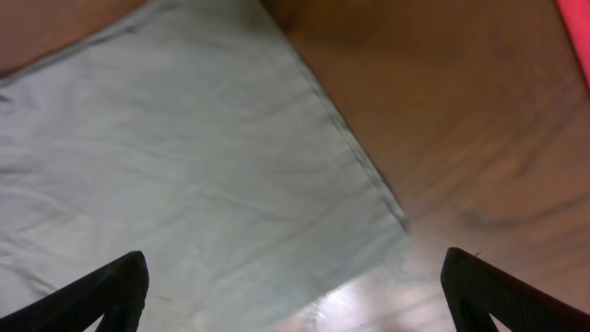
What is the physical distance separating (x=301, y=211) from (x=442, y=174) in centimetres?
11.7

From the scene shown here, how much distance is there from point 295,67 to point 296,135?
0.171 feet

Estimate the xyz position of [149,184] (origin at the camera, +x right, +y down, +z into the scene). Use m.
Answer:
(-0.123, 0.017, 0.257)

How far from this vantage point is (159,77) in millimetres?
240

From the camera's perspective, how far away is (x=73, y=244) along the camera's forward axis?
273 mm

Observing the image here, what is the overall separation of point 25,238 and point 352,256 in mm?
300

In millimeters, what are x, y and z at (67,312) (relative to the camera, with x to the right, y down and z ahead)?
(-51, 33, 67)

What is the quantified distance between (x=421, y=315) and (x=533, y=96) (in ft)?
0.655

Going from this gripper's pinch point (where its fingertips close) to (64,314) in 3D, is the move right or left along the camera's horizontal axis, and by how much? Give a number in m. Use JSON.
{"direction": "left", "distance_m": 0.051}

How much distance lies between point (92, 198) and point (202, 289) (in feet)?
0.416

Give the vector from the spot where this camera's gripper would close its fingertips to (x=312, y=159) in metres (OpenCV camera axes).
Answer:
(0.016, -0.039, 0.148)

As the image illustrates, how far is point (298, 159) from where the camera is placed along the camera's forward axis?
24.4 cm

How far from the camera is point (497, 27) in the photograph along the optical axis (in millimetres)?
216

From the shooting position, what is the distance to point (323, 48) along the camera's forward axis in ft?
0.747

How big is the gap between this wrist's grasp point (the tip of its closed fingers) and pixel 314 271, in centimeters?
17.7

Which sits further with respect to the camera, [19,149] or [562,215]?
[19,149]

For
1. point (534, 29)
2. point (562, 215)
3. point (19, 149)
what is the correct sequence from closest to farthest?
1. point (534, 29)
2. point (562, 215)
3. point (19, 149)

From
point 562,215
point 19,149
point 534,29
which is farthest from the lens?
point 19,149

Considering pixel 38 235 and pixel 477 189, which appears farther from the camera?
pixel 38 235

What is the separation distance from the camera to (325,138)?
23.9 centimetres

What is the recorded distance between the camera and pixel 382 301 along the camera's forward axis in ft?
0.856

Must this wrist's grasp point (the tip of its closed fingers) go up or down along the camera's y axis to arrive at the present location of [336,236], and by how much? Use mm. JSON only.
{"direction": "down", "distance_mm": 26}

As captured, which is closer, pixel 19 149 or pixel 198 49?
pixel 198 49

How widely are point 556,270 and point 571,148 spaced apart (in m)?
0.102

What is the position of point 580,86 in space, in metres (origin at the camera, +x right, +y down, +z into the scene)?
(0.212, -0.058, 0.219)

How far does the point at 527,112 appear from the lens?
0.737 feet

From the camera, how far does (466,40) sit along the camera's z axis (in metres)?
0.219
